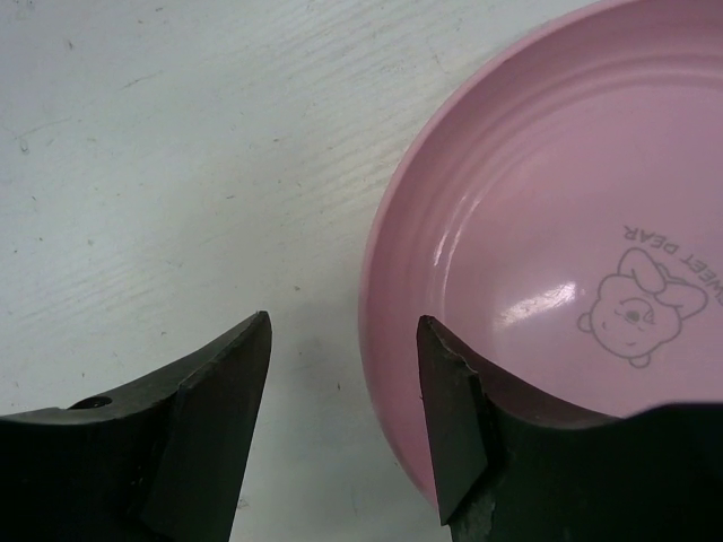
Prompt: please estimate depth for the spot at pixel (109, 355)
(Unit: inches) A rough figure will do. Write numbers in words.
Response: seven inches

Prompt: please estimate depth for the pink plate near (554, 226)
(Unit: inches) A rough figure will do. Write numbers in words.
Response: six inches

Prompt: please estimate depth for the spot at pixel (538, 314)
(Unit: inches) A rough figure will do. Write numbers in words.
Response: six inches

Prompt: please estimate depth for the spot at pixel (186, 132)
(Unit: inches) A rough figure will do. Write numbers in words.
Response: seven inches

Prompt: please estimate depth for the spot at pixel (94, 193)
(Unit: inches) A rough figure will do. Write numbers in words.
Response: seven inches

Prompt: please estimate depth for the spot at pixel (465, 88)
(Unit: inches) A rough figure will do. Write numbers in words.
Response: five inches

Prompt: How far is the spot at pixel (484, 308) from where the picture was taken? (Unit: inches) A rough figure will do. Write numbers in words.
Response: six inches

